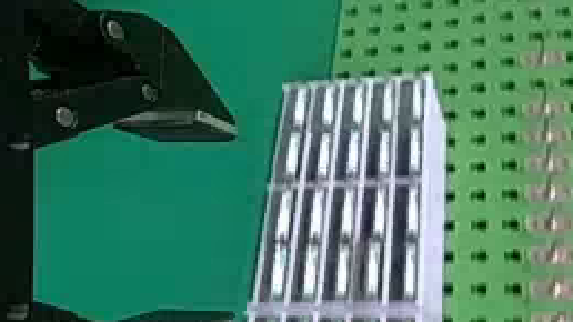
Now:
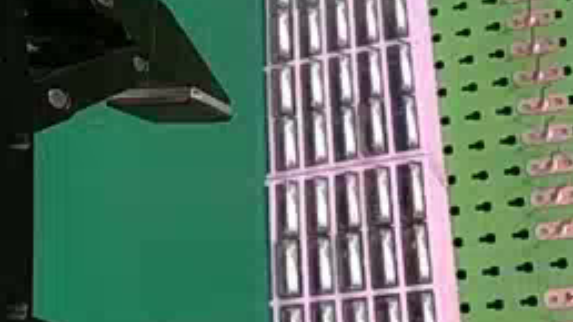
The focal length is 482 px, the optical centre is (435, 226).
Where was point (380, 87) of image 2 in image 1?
[383, 229]
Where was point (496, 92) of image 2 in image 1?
[506, 234]
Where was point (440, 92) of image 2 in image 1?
[448, 225]
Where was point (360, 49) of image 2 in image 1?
[369, 183]
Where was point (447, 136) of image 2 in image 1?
[449, 274]
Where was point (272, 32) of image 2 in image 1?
[281, 151]
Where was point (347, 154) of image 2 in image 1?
[337, 295]
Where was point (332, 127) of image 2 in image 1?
[325, 262]
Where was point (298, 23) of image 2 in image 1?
[310, 145]
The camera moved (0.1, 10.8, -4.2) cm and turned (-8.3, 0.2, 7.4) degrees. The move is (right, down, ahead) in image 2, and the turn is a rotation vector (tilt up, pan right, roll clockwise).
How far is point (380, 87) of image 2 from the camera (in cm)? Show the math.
In image 1: (383, 229)
Lens distortion: small
With the camera's turn undone = (383, 229) rotated by (8.3, -0.2, -7.4) degrees = (377, 166)
Parallax in y = 166 − 87 = 79 px
Pixels from centre = 166 − 226 = -60 px
Depth = (focal length × move down − pixels from centre × move ahead) / parallax = (482 × 10.8 − (-60) × (-4.2)) / 79 = (5205.6 − 252) / 79 = 4953.6 / 79 = 62.7 cm
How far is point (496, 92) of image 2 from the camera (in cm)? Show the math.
In image 1: (506, 234)
Lens distortion: small
With the camera's turn undone = (506, 234) rotated by (8.3, -0.2, -7.4) degrees = (501, 155)
Parallax in y = 155 − 92 = 63 px
Pixels from centre = 155 − 226 = -71 px
Depth = (focal length × move down − pixels from centre × move ahead) / parallax = (482 × 10.8 − (-71) × (-4.2)) / 63 = (5205.6 − 298.2) / 63 = 4907.4 / 63 = 77.9 cm
